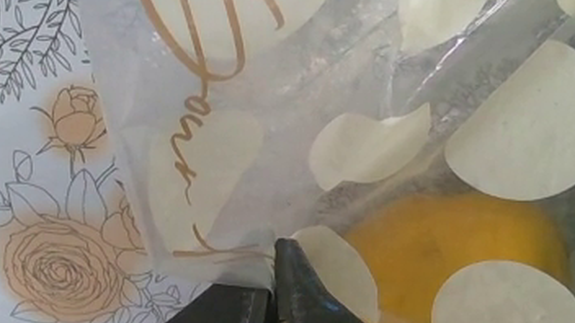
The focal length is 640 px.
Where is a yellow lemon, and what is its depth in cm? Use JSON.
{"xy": [425, 237], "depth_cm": 13.3}
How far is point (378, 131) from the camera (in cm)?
15.3
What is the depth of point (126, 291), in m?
0.213
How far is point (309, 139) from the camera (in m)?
0.164
